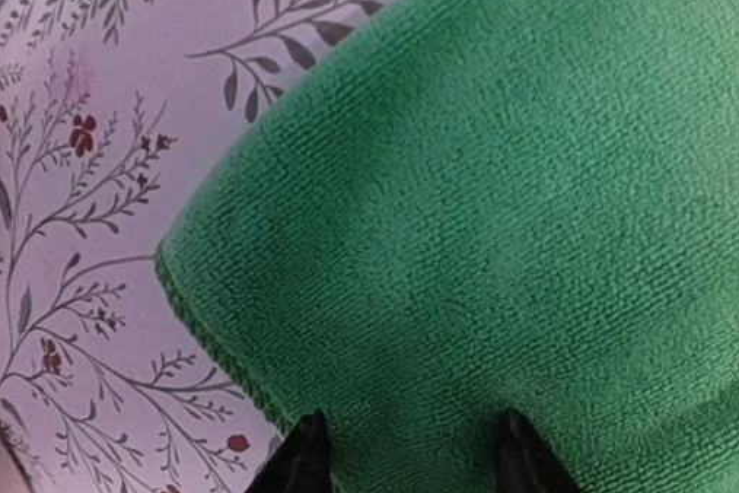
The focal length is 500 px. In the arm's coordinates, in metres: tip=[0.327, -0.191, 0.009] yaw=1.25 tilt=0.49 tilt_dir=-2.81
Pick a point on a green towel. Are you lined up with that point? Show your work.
Green towel: pixel (573, 193)
Where the gripper would land: (417, 431)
Error right in the image ≈ 0.029 m
Error up in the image ≈ 0.051 m
Image right, in the arm's axes = (cos(yaw), sin(yaw)) = (cos(1.25), sin(1.25)) = (0.315, 0.949)
Image up, in the arm's axes = (-sin(yaw), cos(yaw)) = (-0.949, 0.315)
Move = error right · image right + error up · image up = 0.029 · (0.315, 0.949) + 0.051 · (-0.949, 0.315) = (-0.039, 0.044) m
Target = tip + move = (0.327, -0.191) + (-0.039, 0.044) = (0.288, -0.147) m
Distance to move = √((-0.039)² + 0.044²) = 0.059 m
Lined up (within 0.02 m)? 0.059 ≥ 0.02, so no
